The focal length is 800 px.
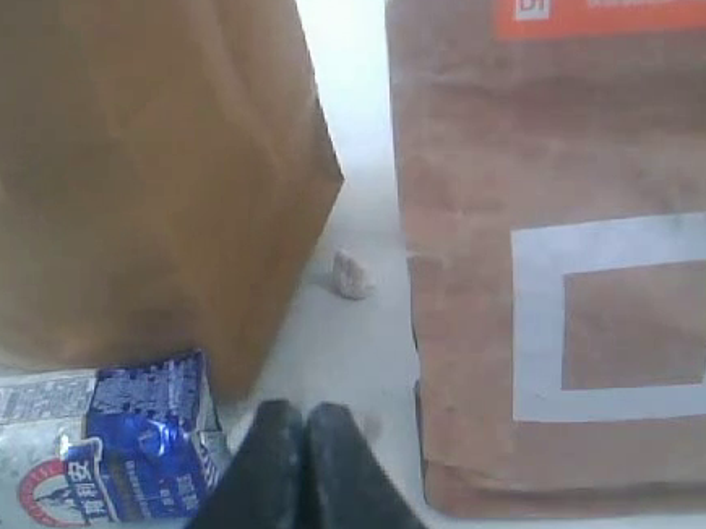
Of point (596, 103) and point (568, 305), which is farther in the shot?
point (568, 305)

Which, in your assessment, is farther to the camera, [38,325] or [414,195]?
[38,325]

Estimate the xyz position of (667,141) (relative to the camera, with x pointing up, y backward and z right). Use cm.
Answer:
(3.1, -20.8, 7.9)

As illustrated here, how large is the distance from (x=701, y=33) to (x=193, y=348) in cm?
19.9

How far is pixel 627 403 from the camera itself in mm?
251

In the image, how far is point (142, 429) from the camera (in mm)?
252

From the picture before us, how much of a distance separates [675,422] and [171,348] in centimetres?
17.6

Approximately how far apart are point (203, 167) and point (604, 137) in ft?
0.453

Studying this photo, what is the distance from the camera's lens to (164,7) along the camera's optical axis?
0.247 metres

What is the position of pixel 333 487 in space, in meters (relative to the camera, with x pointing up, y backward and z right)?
(-0.025, -0.091, -0.002)

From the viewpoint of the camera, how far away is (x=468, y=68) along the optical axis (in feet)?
0.656

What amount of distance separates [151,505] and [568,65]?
190mm

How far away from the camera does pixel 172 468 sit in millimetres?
256

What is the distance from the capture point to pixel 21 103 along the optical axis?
0.233 metres

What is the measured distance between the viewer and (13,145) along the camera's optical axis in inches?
9.45

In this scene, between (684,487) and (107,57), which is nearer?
(107,57)

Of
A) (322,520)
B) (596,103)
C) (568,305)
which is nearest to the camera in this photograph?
(322,520)

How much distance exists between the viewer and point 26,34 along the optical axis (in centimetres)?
22.2

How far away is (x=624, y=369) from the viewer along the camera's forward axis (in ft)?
0.791

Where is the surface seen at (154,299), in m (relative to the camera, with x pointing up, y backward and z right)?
(-0.013, -0.287, -0.072)

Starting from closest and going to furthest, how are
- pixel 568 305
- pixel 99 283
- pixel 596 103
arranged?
pixel 596 103
pixel 568 305
pixel 99 283

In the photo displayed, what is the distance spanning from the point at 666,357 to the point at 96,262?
0.600 ft

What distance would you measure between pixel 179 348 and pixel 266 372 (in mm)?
56
